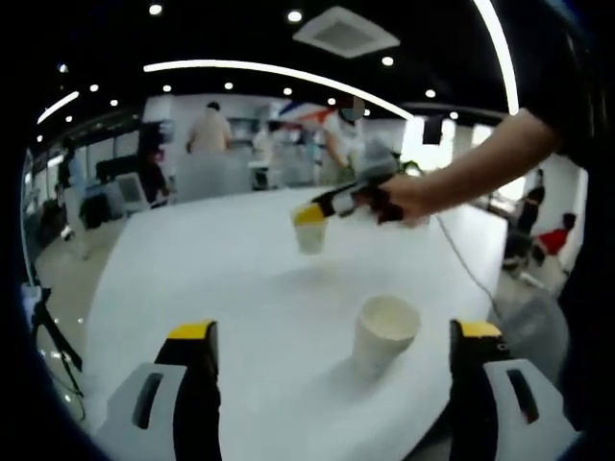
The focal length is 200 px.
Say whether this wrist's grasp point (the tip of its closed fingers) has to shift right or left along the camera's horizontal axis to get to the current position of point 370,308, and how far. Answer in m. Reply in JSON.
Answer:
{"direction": "right", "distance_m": 0.051}

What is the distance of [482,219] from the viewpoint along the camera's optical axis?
1209mm

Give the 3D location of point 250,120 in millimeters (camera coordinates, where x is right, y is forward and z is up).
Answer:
(-1981, 4299, 2927)

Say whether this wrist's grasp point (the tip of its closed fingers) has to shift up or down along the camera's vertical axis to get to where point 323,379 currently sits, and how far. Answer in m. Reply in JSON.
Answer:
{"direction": "down", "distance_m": 0.142}

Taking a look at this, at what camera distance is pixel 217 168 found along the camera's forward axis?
3.179 feet

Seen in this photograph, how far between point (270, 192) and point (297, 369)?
3.507 ft

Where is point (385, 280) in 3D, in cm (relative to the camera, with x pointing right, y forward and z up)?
(13.3, 45.8, -10.4)

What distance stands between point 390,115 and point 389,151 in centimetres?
672.5

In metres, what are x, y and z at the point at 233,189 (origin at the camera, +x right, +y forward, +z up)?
(-0.542, 1.050, 0.265)

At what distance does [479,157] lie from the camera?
0.772ft

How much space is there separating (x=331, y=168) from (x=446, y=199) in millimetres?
1410

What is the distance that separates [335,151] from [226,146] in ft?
4.624

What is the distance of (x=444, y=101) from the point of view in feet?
11.512

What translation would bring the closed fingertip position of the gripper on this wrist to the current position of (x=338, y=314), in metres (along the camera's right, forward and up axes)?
(0.021, 0.226, -0.090)

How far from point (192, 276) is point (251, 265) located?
14.8 cm

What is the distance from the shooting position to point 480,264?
0.563m

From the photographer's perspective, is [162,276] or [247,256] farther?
[247,256]

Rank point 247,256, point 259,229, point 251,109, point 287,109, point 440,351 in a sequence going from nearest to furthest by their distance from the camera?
point 440,351, point 247,256, point 259,229, point 251,109, point 287,109

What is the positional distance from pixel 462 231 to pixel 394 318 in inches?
35.32

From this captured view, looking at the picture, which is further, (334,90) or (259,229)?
(334,90)

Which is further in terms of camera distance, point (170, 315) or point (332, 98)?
point (332, 98)

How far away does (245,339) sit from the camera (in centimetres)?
27.1

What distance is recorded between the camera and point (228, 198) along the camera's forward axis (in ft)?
3.291

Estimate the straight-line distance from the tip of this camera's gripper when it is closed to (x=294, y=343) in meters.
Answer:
0.200

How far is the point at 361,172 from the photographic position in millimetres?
315

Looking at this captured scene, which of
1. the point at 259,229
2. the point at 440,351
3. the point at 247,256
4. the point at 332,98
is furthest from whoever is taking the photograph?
the point at 332,98

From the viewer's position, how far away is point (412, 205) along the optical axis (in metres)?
0.310
